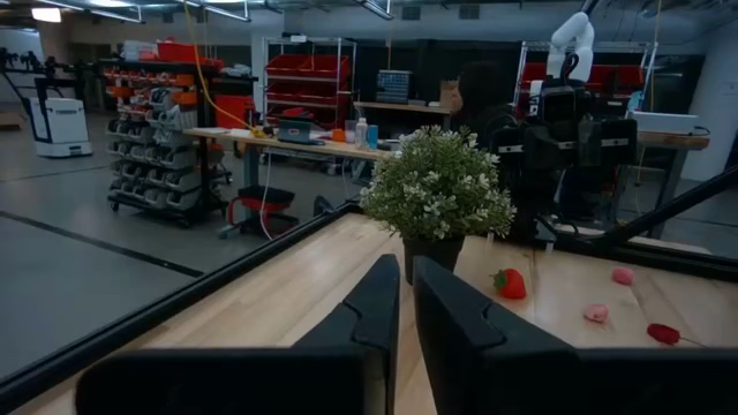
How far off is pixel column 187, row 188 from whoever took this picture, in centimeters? 316.6 centimeters.
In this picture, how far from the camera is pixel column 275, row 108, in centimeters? 553.3 centimeters.
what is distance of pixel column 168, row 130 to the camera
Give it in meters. 3.066 meters.
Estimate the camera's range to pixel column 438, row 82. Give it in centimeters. 500.7 centimeters.
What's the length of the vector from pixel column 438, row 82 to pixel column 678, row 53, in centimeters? 265.8 centimeters.
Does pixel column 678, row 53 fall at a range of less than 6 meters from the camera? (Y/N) Y.
